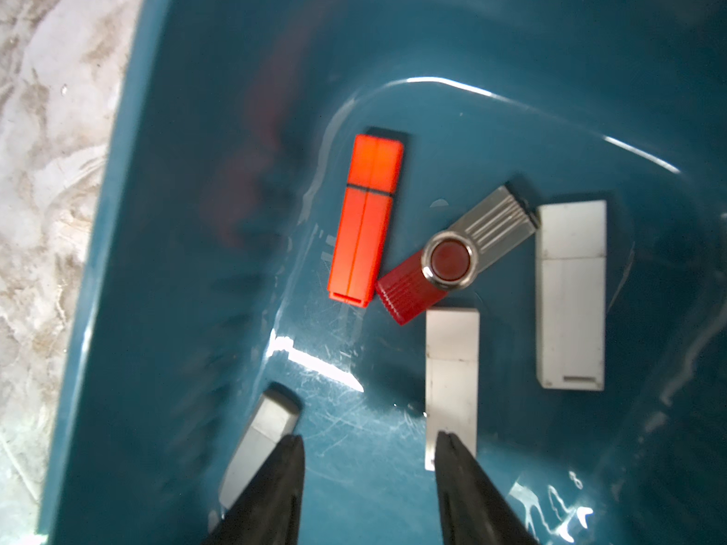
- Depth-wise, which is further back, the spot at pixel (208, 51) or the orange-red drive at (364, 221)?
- the orange-red drive at (364, 221)
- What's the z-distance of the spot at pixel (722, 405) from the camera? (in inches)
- 3.4 inches
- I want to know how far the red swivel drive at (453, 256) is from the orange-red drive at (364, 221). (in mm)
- 32 millimetres
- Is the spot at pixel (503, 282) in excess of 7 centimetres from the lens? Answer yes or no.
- yes
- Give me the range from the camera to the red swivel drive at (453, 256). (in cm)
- 10.0 centimetres
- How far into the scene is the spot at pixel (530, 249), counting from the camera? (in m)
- 0.103 metres
